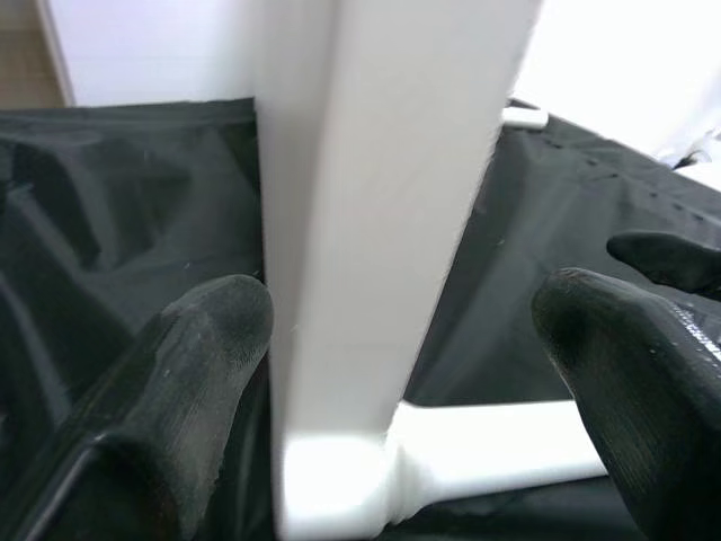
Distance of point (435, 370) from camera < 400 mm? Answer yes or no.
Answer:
yes
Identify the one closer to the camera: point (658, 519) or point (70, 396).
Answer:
Point (658, 519) is the nearer one.
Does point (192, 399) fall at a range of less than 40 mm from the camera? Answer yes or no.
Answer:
no
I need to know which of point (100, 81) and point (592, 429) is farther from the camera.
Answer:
Point (100, 81) lies farther out.
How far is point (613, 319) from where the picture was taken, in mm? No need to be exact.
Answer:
74 mm, roughly.
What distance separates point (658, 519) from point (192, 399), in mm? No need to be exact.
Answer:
Around 67 mm.
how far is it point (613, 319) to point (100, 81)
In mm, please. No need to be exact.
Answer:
Straight line: 558 mm.
